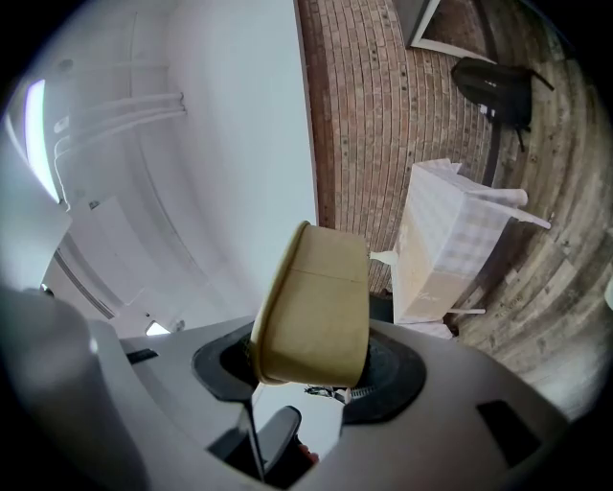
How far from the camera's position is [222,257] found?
2.29m

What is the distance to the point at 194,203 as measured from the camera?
5.626ft

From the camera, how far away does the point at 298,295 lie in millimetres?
85

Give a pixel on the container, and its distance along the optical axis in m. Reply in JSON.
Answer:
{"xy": [317, 308], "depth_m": 0.082}

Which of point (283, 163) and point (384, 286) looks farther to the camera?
point (384, 286)

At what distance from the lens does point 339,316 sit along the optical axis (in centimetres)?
8.0

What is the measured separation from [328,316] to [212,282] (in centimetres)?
269.8

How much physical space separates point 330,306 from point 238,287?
3.03 metres

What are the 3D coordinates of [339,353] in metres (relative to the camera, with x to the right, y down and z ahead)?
(0.018, 0.061, 0.070)

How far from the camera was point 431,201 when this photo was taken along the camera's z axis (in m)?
0.51

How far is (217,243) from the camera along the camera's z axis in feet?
7.04

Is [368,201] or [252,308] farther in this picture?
[252,308]

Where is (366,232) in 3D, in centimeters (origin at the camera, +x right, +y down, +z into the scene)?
(55.7, -11.5, 132.2)

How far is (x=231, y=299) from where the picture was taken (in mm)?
2541

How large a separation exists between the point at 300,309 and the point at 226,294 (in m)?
2.94

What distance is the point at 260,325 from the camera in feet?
0.24

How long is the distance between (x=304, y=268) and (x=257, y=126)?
133.5 cm
